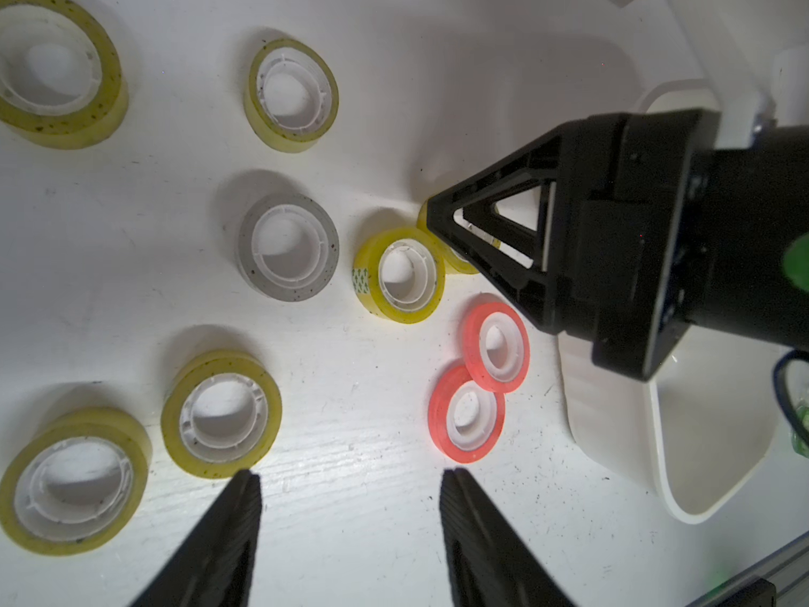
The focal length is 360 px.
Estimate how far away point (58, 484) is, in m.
0.14
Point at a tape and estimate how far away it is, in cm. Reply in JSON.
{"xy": [18, 28], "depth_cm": 13.1}
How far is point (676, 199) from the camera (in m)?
0.08
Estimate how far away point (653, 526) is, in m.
0.31
